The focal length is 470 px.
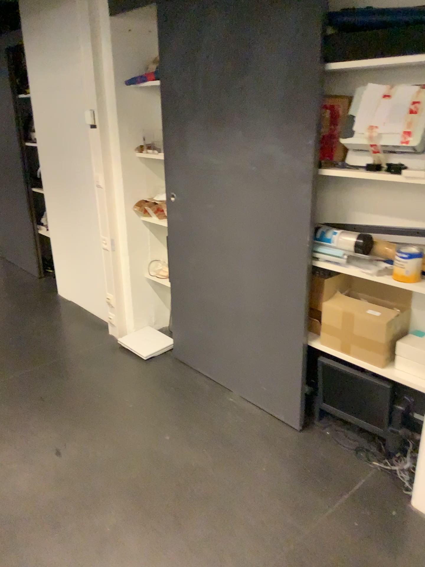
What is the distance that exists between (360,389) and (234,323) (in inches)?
28.2

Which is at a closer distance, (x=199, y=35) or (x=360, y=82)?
(x=360, y=82)

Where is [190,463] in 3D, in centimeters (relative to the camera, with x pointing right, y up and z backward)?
(-10, -84, -213)

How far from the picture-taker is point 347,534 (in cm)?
176

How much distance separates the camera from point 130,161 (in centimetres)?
295

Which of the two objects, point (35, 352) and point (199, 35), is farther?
point (35, 352)

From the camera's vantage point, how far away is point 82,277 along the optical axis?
12.2ft

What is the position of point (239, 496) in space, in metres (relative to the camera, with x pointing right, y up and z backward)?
(0.11, -0.90, -1.94)

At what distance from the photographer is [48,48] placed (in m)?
3.26

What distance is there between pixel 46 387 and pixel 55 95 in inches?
81.0

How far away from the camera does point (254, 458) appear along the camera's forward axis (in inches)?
84.7

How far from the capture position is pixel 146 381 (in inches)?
110

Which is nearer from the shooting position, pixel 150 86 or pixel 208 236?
pixel 208 236

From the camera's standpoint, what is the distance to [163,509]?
1.88m

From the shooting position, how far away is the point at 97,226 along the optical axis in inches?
131

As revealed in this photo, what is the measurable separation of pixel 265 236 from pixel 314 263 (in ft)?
0.83

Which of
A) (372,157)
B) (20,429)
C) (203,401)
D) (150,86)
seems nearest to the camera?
(372,157)

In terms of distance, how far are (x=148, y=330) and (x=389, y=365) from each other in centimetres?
181

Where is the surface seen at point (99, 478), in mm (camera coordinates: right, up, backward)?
(-486, -873, -2039)

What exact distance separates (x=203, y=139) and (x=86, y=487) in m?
1.69

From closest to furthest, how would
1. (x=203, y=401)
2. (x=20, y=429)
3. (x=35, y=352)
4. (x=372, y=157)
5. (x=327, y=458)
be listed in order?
(x=372, y=157)
(x=327, y=458)
(x=20, y=429)
(x=203, y=401)
(x=35, y=352)

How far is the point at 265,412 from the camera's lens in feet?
8.05

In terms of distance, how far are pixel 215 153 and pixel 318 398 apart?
1.32 m
